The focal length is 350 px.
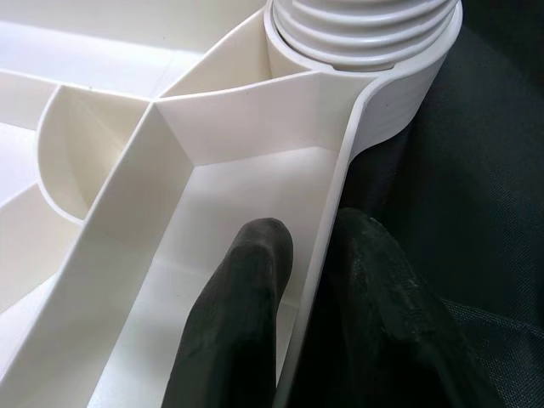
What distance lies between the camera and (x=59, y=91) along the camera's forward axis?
129 mm

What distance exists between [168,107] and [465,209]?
4.09 inches

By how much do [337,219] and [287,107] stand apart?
4.8 cm

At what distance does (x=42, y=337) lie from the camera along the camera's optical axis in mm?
92

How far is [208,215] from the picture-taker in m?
0.134

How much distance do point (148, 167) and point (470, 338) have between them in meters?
0.114

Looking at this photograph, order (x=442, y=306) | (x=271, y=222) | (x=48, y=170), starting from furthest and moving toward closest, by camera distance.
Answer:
(x=48, y=170) → (x=271, y=222) → (x=442, y=306)

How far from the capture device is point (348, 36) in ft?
0.288

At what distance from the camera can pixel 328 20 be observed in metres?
0.085

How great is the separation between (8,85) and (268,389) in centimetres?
16.2

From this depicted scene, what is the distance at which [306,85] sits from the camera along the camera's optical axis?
0.104 metres

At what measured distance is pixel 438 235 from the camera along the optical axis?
107 millimetres

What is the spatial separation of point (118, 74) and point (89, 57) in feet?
0.079

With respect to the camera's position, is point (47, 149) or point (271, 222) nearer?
point (271, 222)

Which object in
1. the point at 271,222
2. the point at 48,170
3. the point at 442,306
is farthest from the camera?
the point at 48,170

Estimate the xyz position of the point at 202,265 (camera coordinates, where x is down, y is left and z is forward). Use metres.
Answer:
(0.022, 0.026, 0.124)

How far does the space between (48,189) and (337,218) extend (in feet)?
0.315

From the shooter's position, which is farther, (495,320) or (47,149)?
(47,149)

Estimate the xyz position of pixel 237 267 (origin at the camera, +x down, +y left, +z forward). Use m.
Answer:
(0.013, 0.007, 0.068)

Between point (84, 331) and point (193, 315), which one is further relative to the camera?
point (84, 331)

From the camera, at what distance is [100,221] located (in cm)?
10.5

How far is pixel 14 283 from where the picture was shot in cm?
12.5

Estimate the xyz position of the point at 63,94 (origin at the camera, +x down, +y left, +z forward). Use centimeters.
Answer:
(-4.1, 7.9, 12.9)
